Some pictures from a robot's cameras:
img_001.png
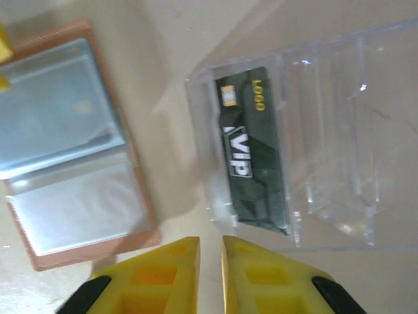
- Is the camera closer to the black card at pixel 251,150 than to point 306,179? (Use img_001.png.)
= Yes.
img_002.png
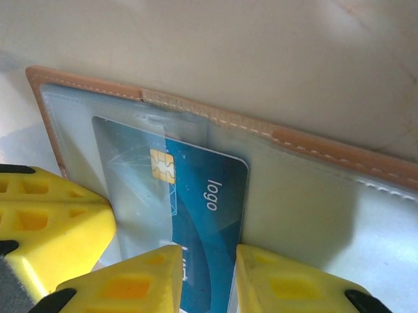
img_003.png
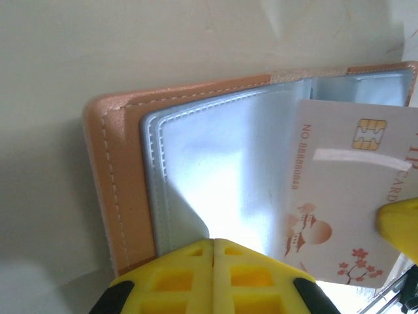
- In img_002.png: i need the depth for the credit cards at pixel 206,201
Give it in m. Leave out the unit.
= 0.088
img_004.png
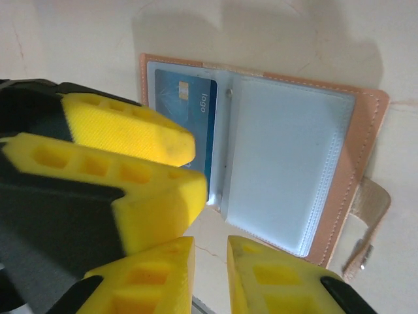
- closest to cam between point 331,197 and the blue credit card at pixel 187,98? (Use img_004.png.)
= point 331,197
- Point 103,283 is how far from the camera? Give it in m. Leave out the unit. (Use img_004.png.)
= 0.060
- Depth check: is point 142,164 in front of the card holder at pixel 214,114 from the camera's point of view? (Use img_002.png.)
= No.
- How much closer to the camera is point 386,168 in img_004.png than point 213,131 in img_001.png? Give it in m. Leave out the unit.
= 0.060
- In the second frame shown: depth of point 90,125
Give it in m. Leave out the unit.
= 0.103
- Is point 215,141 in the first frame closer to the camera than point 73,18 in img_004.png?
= Yes.
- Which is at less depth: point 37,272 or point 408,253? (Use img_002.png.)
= point 408,253
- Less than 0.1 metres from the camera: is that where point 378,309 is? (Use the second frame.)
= Yes.
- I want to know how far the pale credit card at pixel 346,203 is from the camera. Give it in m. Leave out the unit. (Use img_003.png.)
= 0.105
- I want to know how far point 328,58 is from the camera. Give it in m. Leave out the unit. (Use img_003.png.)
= 0.101
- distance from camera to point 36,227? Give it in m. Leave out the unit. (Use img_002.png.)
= 0.100
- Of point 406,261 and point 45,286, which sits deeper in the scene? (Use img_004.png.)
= point 406,261
